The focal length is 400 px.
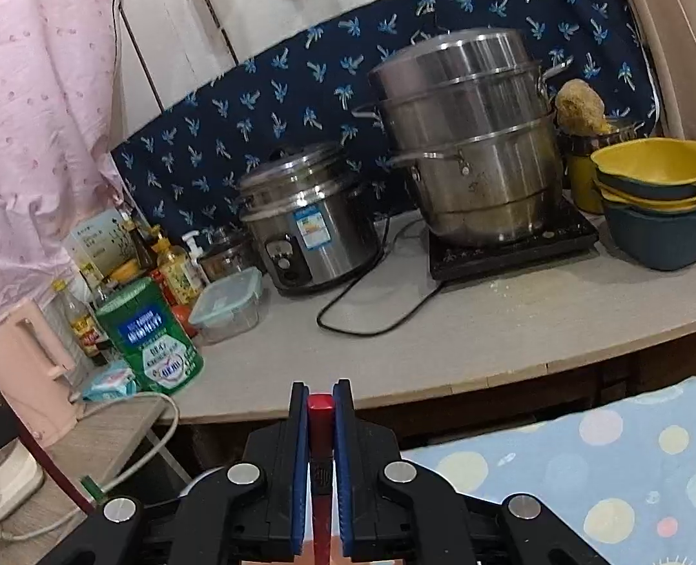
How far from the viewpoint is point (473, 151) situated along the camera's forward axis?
0.517 meters

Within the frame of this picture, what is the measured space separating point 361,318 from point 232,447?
1.334ft

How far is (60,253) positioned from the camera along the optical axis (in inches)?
34.51

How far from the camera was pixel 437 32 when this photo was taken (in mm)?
754

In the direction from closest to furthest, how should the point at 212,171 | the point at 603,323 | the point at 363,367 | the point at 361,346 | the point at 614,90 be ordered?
the point at 603,323, the point at 363,367, the point at 361,346, the point at 614,90, the point at 212,171

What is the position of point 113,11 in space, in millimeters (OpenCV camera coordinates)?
(-715, -872, 882)

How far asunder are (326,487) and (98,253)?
1081 mm

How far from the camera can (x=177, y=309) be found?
35.07 inches

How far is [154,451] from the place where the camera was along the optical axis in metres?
0.477

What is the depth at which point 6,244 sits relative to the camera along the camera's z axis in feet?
2.203

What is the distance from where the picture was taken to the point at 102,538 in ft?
0.155

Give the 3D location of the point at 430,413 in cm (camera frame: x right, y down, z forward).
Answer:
(11.2, 17.2, 50.5)

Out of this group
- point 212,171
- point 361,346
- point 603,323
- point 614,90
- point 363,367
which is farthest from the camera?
point 212,171

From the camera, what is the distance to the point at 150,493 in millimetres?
644

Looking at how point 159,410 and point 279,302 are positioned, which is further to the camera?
point 279,302

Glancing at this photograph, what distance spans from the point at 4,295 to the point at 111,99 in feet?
2.261

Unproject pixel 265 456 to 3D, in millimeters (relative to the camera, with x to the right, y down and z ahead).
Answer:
(-18, 39, 82)

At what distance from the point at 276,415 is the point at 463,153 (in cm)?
44.2

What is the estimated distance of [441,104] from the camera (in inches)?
20.05

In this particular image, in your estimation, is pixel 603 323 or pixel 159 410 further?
pixel 159 410

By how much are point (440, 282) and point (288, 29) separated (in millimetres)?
773

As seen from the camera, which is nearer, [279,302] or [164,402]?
[164,402]

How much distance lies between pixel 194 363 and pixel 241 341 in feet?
0.329
